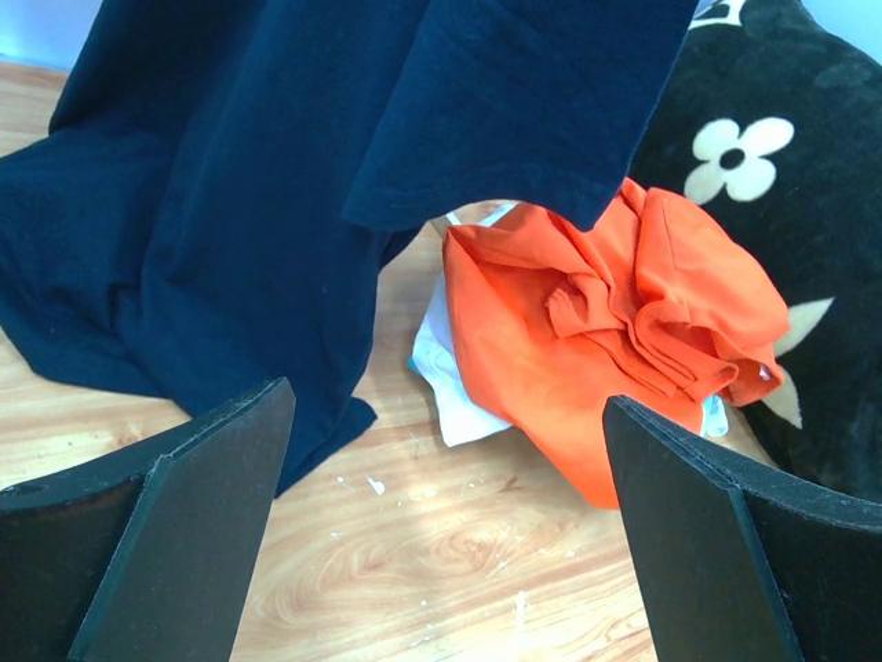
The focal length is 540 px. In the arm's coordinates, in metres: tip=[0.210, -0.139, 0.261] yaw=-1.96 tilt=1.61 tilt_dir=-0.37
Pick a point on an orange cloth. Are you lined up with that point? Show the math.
Orange cloth: pixel (644, 306)
Going straight down, the gripper lands at: (283, 626)
Gap right in the image ≈ 0.191 m
Gap up in the image ≈ 0.203 m
Image right, in the arm's axes = (cos(yaw), sin(yaw)) = (cos(-1.96), sin(-1.96)) = (-0.379, -0.925)
Image up, in the arm's axes = (-sin(yaw), cos(yaw)) = (0.925, -0.379)
Move = gap right × image right + gap up × image up = 0.191 × (-0.379, -0.925) + 0.203 × (0.925, -0.379) = (0.115, -0.254) m
Target = tip + move = (0.210, -0.139) + (0.115, -0.254) = (0.325, -0.393) m
Length of the move = √(0.115² + (-0.254)²) = 0.279 m
Lined up (within 0.02 m)? 0.279 ≥ 0.02, so no
